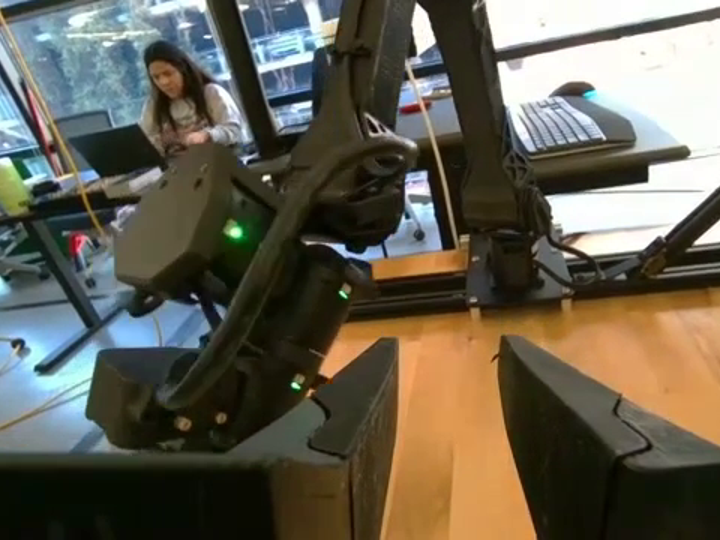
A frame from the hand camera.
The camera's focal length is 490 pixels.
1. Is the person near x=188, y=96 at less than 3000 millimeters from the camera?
yes
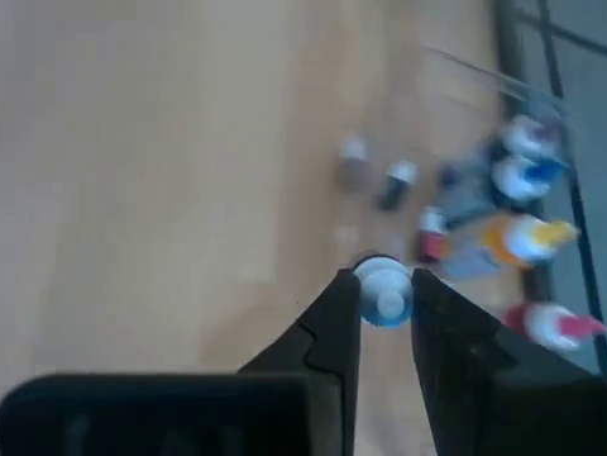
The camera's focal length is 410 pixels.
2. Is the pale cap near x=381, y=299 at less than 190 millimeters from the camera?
yes
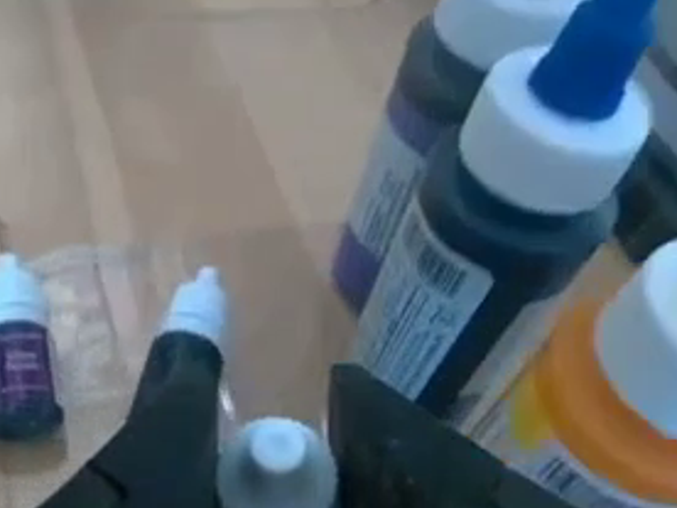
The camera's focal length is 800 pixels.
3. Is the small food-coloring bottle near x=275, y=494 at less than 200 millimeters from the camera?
yes
